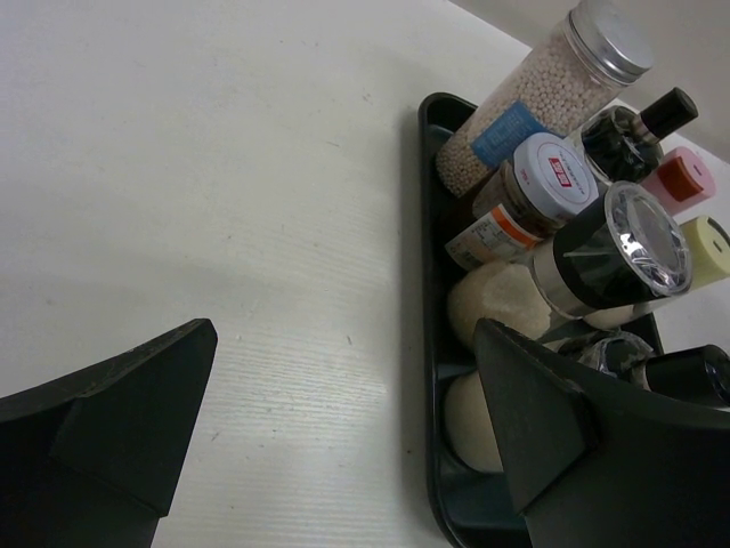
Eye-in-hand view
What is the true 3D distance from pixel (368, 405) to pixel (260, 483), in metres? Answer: Around 0.074 m.
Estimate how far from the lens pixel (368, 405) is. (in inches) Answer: Maybe 10.2 in.
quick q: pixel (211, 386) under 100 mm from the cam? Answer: No
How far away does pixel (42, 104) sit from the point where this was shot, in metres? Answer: The depth is 0.241 m.
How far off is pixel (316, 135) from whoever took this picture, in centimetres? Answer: It's roughly 32.3 cm from the lens.
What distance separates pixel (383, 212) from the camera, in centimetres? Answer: Around 32.3 cm.
